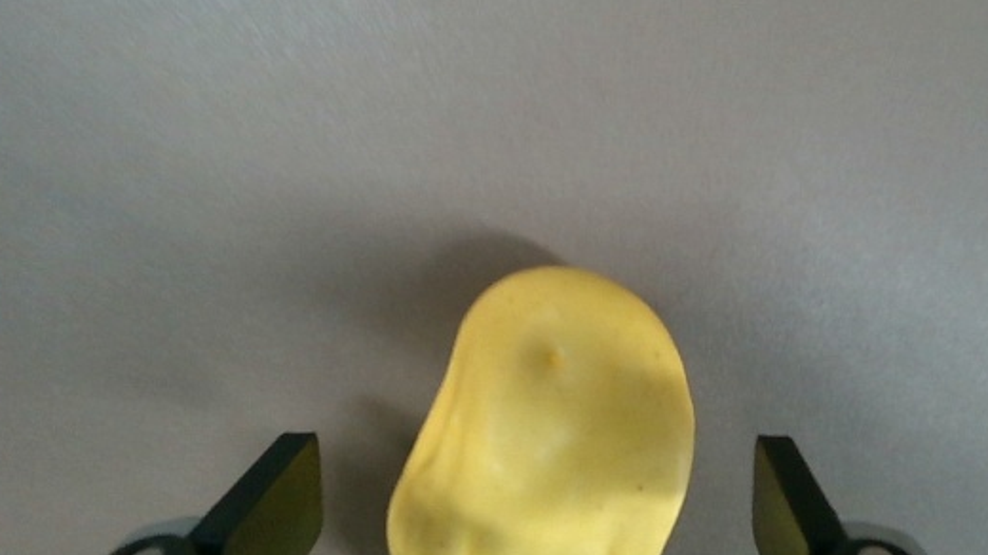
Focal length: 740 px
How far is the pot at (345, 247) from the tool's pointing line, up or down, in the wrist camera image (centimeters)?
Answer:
Not in this picture
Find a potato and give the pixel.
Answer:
(542, 476)
